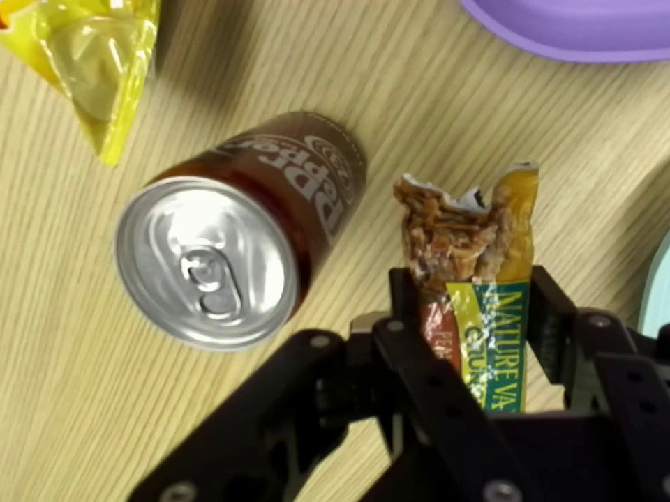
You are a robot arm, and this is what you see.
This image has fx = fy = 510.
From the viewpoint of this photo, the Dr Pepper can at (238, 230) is 14cm away.
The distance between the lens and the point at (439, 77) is 21cm.
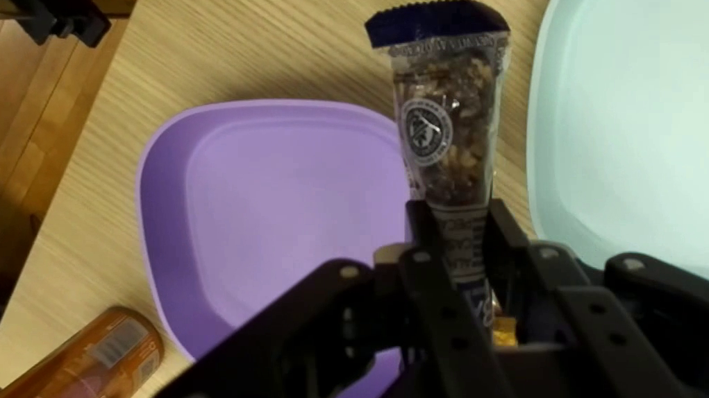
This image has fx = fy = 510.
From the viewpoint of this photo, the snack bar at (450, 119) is 15cm away.
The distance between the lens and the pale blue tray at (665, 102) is 23cm.
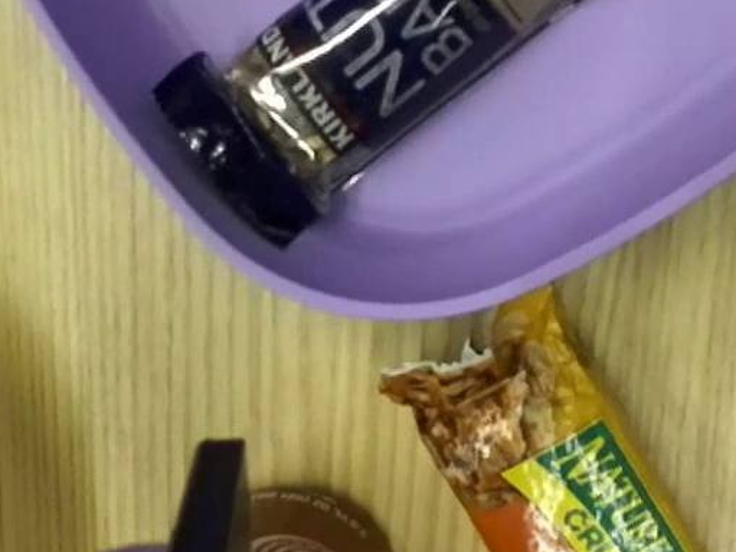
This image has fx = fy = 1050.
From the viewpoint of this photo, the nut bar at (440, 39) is 22cm away.
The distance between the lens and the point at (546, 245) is 22cm.
